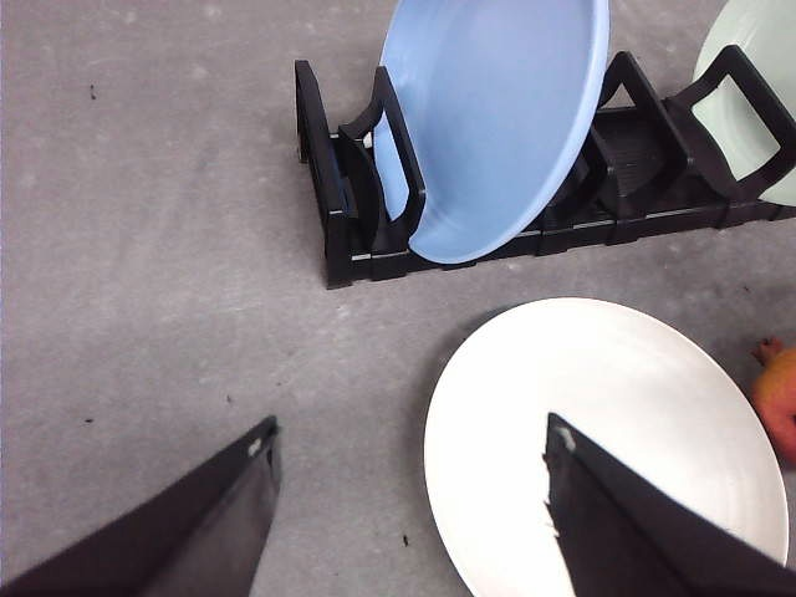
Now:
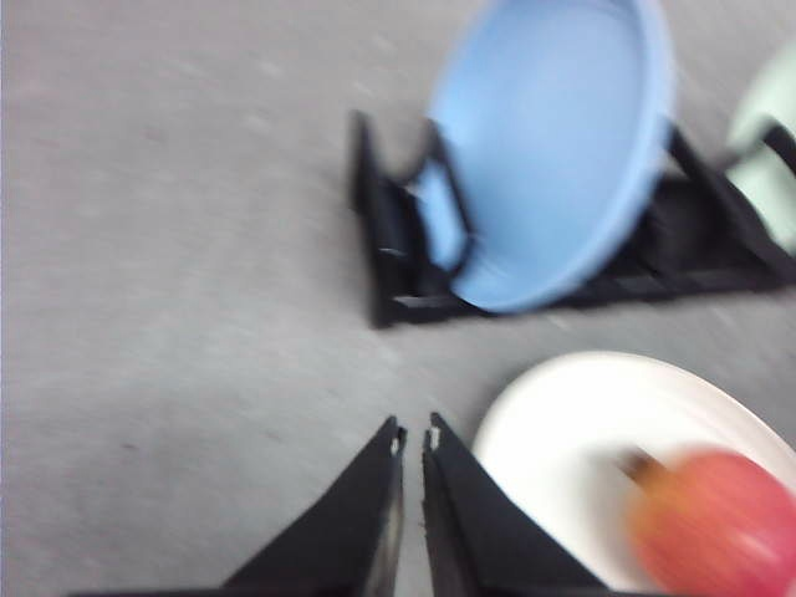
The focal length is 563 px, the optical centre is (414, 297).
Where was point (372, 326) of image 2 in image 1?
[328, 285]
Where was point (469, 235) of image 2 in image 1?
[421, 186]
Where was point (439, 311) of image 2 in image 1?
[396, 266]
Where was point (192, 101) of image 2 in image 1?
[130, 53]
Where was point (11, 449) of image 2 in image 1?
out of view
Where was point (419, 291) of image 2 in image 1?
[373, 249]
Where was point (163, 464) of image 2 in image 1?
[124, 433]
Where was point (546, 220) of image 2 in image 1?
[494, 169]
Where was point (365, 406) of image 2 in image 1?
[322, 364]
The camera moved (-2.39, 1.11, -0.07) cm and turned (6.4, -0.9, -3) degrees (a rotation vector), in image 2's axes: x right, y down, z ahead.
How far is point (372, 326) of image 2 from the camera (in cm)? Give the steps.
Same point in image 1: (328, 285)
Lens distortion: small
Corrected for the turn = (328, 285) rotated by (-6.4, 0.9, 3) degrees = (336, 344)
Parallax in x = 336 - 372 = -36 px
Pixels from centre = 336 - 414 = -78 px
Depth = (focal length · move right - pixels from centre · move ahead) / parallax = (563 · (-2.39) - (-78) · (-0.07)) / (-36) = (-1345.57 - 5.46) / (-36) = -1351.03 / (-36) = 37.5 cm
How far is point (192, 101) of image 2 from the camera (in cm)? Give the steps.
Same point in image 1: (130, 53)
Lens distortion: small
Corrected for the turn = (130, 53) rotated by (-6.4, 0.9, 3) degrees = (163, 113)
Parallax in x = 163 - 192 = -29 px
Pixels from centre = 163 - 414 = -251 px
Depth = (focal length · move right - pixels from centre · move ahead) / parallax = (563 · (-2.39) - (-251) · (-0.07)) / (-29) = (-1345.57 - 17.57) / (-29) = -1363.14 / (-29) = 47.0 cm
